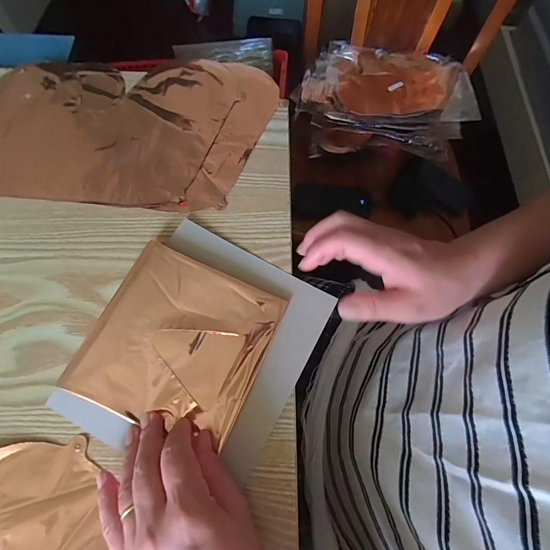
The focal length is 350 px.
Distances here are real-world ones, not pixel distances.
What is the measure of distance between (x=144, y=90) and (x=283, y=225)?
0.241 metres

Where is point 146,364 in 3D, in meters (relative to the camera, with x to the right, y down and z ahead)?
(-0.104, 0.073, 0.284)

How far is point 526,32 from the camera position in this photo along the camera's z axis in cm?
125.2

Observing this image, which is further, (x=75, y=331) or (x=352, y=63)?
(x=352, y=63)

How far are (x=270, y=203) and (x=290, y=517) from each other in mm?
267

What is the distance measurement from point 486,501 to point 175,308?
24.9 centimetres

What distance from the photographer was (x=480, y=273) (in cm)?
27.6

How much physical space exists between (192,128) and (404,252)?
0.901 feet

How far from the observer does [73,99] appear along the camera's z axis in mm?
408

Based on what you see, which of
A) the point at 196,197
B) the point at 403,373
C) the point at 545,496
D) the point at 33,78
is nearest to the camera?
the point at 545,496

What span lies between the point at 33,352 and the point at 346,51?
0.850m

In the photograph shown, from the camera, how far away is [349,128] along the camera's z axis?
28.38 inches

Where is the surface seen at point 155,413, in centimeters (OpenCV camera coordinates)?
(-9.3, 10.7, 27.0)

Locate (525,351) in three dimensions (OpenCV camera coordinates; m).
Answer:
(0.148, 0.045, 0.210)

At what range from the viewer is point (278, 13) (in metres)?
1.604

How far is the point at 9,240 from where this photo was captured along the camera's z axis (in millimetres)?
332

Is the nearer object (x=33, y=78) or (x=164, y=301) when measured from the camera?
(x=164, y=301)

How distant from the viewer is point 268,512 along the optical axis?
10.03 inches

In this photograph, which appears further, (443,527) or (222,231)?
(222,231)

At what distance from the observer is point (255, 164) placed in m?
0.374

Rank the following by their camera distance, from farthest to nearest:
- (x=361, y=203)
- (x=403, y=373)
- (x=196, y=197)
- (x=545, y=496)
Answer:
(x=361, y=203), (x=196, y=197), (x=403, y=373), (x=545, y=496)

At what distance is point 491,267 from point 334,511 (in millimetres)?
299

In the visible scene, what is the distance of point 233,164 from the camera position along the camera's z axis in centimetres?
37.5
